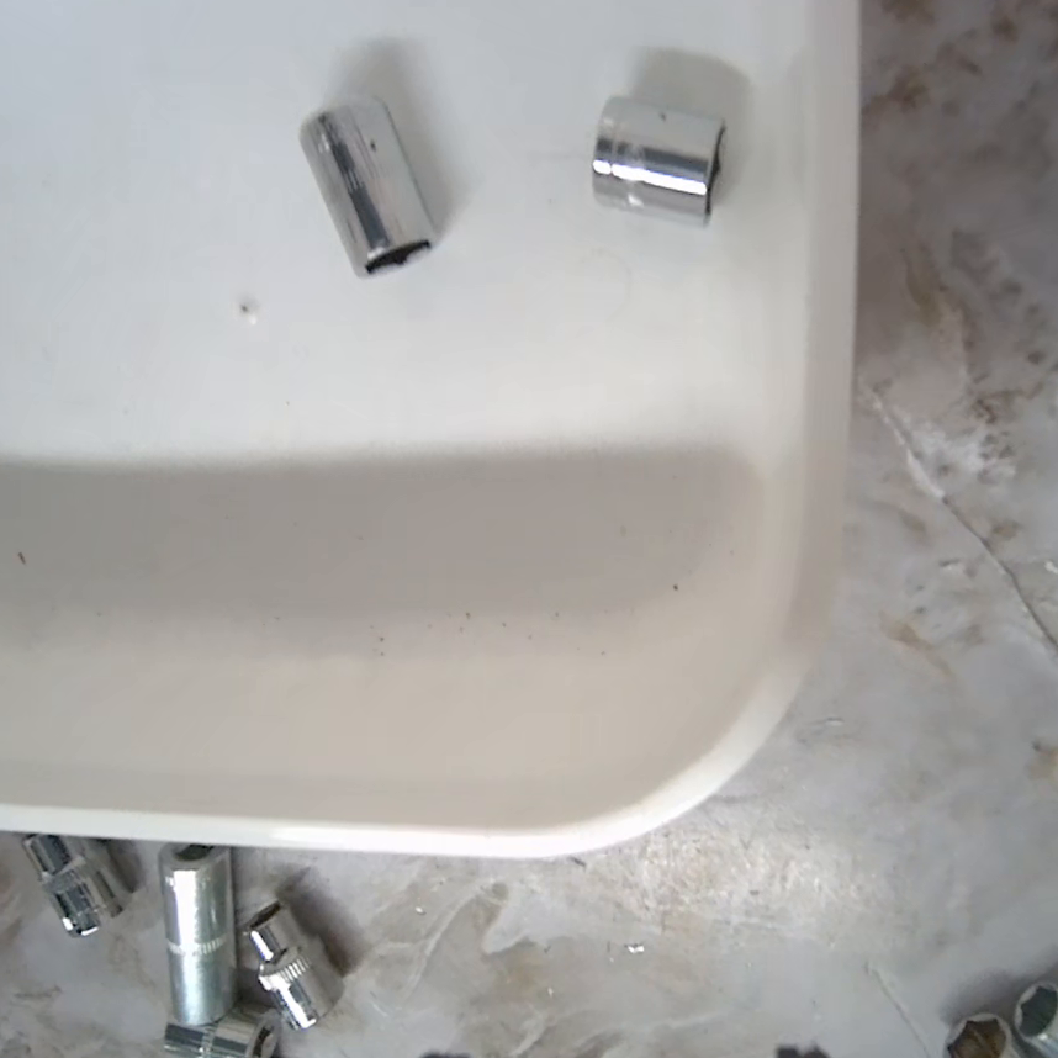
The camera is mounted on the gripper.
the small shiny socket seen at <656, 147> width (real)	2.3 centimetres
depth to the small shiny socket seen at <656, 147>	14.5 centimetres
